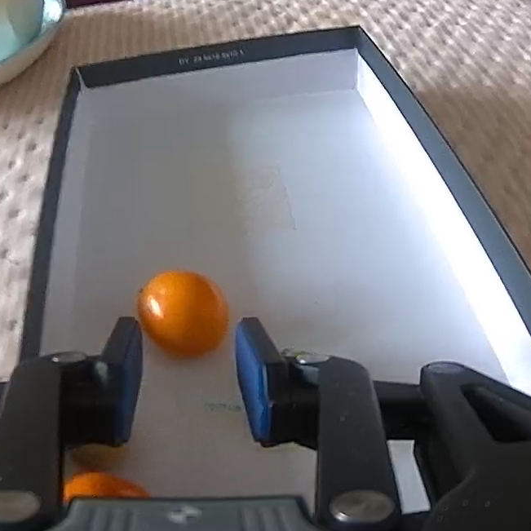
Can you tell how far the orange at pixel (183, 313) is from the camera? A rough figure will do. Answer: About 210 millimetres
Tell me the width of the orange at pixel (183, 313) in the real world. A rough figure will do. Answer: About 35 millimetres
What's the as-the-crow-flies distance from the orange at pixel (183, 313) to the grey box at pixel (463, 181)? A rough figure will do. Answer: About 124 millimetres
